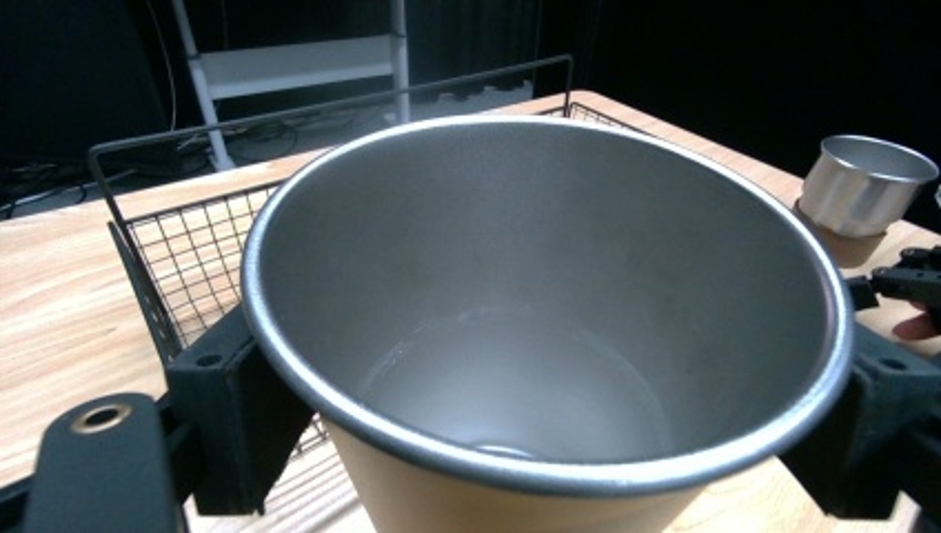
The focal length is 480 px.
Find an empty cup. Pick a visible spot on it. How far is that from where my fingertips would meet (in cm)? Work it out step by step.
Where the fingertips would meet: at (514, 294), depth ≈ 11.2 cm
Empty cup: at (533, 334), depth ≈ 12.3 cm
Forward = object depth - fingertip depth = 12.3 - 11.2 = 1.1 cm
Right of the fingertips ≈ 0.6 cm
Down from the fingertips ≈ 1.1 cm
Total distance = √(forward² + right² + down²) = √(1.1² + 0.6² + 1.1²) = 1.7 cm
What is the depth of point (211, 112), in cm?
162.0
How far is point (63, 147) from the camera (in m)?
1.477
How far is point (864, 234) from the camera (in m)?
0.378
